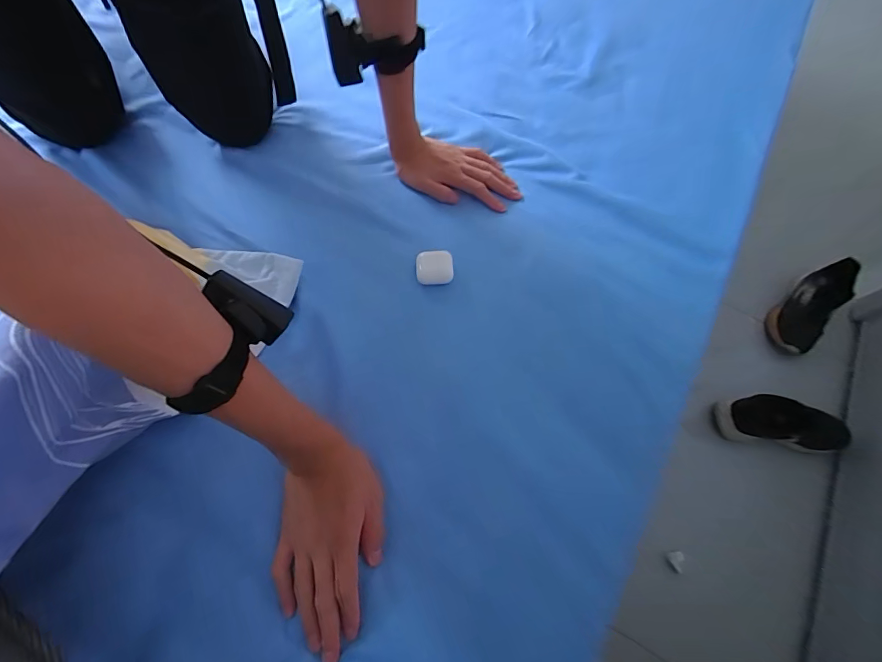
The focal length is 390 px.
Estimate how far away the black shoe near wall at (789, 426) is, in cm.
86.8
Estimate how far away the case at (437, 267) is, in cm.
48.3
